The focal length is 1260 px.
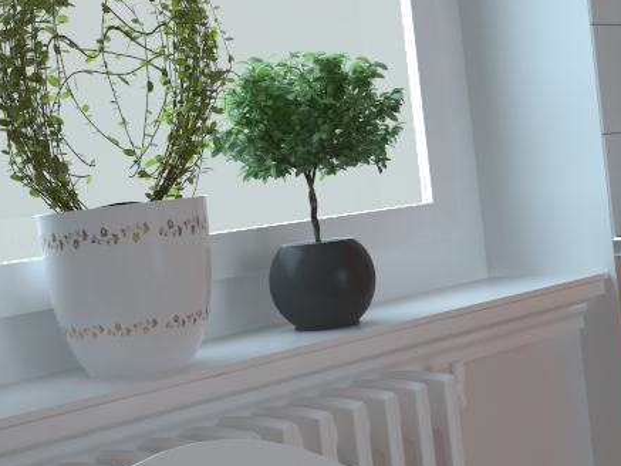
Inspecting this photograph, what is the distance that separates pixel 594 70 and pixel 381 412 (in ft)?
2.69

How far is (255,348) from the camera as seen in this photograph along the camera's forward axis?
167 centimetres

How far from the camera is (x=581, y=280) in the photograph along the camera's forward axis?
2.13 meters

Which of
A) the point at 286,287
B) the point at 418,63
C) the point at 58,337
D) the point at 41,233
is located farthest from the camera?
the point at 418,63

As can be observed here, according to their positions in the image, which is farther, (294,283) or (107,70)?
(294,283)

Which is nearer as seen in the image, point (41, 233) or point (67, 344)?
point (41, 233)

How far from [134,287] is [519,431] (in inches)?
34.0

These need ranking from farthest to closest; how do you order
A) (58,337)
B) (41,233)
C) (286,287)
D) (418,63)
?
(418,63), (286,287), (58,337), (41,233)

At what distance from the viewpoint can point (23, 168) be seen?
58.1 inches

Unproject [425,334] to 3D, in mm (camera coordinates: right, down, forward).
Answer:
(167, 148, 1841)

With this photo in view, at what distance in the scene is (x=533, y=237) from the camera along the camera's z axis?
229cm

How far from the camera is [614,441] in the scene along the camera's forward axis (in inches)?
87.3

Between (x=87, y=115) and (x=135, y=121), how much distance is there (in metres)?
0.19

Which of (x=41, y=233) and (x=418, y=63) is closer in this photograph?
(x=41, y=233)

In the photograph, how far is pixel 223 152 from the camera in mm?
1853

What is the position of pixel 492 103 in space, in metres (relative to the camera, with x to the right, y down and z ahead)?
(0.33, -0.24, 2.32)

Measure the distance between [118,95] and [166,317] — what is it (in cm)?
39

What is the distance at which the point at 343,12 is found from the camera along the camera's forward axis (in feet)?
6.87

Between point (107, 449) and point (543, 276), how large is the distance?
1028 millimetres

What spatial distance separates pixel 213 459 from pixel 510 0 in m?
1.69

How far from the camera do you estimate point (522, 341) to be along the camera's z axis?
210 cm

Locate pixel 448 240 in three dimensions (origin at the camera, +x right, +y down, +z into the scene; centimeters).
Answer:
(25, 1, 229)

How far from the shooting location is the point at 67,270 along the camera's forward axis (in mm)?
1500
